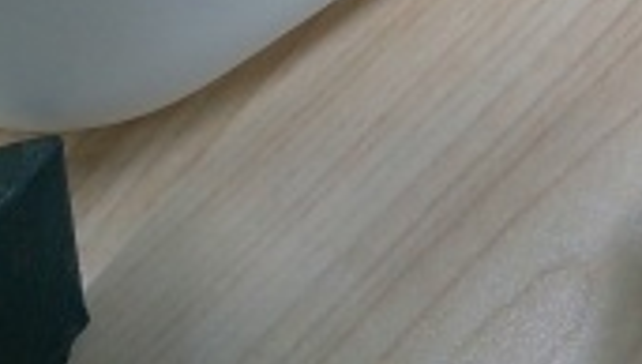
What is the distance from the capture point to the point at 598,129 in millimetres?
113

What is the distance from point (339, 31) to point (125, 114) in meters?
0.035

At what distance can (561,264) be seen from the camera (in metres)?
0.104

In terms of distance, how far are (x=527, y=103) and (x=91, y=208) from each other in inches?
2.42

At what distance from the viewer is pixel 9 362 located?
0.077m

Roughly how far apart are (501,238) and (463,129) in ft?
0.055

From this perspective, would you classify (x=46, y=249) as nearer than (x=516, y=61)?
Yes

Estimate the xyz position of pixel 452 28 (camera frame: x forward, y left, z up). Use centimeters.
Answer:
(12.0, -1.9, 2.3)

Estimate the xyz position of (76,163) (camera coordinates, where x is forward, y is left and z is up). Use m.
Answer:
(0.112, 0.033, 0.002)

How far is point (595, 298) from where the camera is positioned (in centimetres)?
10.2

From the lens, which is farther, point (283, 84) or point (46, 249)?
point (283, 84)

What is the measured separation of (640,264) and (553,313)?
1.4 centimetres

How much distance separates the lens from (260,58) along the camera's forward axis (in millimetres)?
119

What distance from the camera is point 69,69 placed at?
0.090 meters

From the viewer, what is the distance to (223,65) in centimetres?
10.9

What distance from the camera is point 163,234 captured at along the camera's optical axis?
107 mm

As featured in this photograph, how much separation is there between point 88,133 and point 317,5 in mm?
36

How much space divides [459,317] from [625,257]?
0.077 feet

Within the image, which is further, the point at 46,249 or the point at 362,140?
the point at 362,140

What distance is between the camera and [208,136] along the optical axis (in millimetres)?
114

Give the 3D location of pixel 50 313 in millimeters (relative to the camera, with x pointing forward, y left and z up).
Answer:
(86, 28, -14)
